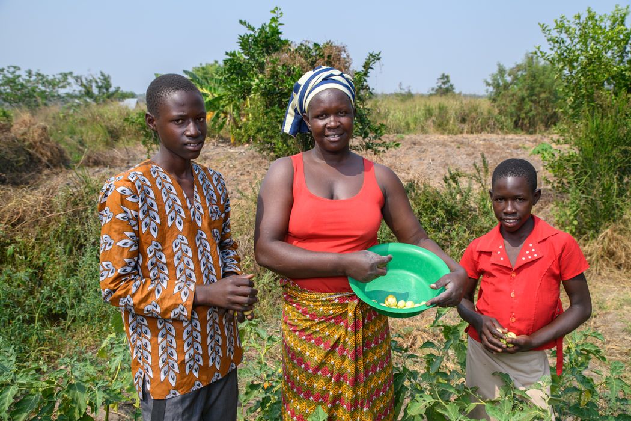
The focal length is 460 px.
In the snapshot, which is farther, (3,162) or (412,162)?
(412,162)

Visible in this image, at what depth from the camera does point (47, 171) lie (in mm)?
6398

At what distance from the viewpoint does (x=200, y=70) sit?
49.3 feet

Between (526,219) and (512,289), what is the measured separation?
11.1 inches

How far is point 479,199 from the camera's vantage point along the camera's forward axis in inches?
203

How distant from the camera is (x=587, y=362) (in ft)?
6.72

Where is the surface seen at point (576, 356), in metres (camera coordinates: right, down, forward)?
(1.12, 0.63, 1.97)

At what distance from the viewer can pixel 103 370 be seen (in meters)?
3.04

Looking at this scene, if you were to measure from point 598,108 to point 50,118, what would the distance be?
33.5 feet

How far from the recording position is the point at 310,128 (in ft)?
5.71

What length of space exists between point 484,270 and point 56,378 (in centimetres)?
191

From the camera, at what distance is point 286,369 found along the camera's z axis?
1.73 m

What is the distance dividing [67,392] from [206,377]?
70 centimetres

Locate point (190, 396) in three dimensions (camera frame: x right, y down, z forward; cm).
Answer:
(-40, 60, 148)

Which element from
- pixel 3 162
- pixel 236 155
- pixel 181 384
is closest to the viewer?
pixel 181 384

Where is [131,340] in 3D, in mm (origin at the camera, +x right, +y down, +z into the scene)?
(-579, 409, 1449)

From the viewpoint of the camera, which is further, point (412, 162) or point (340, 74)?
point (412, 162)

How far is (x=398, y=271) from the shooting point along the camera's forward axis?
187cm

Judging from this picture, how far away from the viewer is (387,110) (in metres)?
12.1

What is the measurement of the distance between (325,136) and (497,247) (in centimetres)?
81

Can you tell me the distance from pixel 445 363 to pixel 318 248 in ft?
6.14

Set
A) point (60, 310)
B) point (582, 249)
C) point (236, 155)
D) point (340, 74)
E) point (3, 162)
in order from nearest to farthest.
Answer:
point (340, 74), point (60, 310), point (582, 249), point (3, 162), point (236, 155)

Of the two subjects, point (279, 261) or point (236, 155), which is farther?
point (236, 155)
